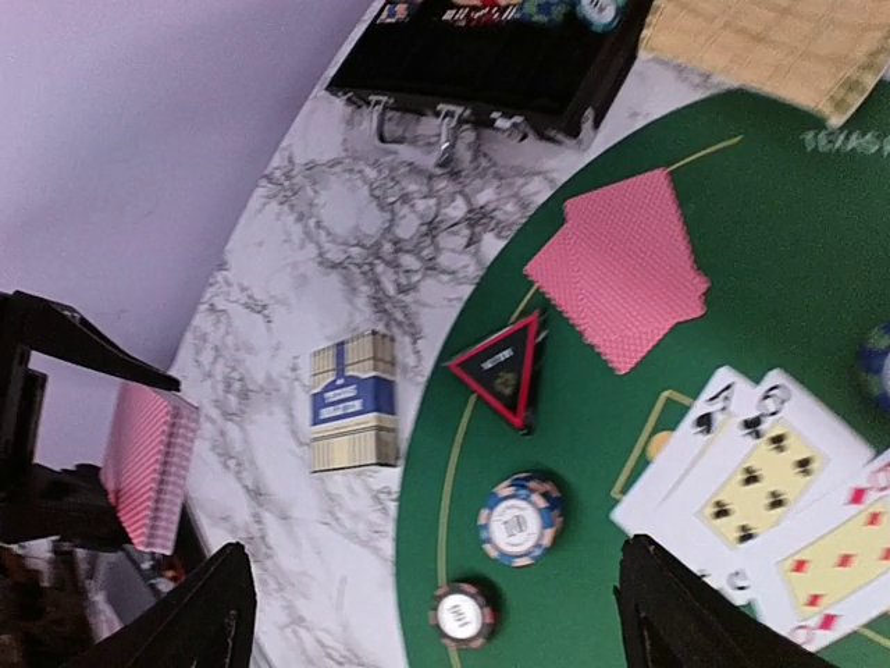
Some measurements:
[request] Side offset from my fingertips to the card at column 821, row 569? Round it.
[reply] Right 16 centimetres.
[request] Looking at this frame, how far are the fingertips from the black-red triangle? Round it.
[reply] 17 centimetres.
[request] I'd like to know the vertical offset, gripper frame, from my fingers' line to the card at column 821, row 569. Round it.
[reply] Down 6 centimetres.
